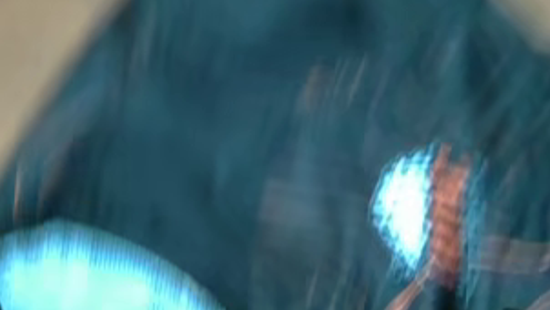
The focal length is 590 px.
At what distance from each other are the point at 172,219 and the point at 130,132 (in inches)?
2.01

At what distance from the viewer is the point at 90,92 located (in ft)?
1.015

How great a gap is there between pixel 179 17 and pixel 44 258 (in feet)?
0.477

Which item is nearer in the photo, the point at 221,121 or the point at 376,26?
the point at 221,121

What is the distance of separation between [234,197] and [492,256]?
0.147 metres

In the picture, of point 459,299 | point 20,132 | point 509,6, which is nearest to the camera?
point 20,132

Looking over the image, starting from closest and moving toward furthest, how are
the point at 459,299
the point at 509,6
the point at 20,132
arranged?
the point at 20,132, the point at 459,299, the point at 509,6

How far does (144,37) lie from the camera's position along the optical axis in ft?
1.048

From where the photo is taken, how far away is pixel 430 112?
0.343 metres

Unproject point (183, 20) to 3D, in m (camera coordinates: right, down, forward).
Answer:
(-0.052, -0.075, 0.325)

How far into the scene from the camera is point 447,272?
329 millimetres

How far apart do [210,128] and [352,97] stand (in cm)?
8.3

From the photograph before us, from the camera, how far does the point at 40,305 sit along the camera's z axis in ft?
0.943

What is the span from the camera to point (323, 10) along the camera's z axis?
0.341 meters

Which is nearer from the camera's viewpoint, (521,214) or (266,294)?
(266,294)

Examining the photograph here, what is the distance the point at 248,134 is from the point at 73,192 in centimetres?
9.6

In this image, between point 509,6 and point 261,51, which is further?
point 509,6

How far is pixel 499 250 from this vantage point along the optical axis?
337 mm

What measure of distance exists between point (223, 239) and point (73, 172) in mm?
84

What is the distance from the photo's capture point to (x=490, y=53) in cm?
35.7

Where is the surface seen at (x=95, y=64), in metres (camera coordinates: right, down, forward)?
(-0.097, -0.049, 0.312)

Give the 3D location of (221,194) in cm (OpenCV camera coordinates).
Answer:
(-2.9, 2.0, 31.3)

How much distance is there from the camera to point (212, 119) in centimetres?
31.9
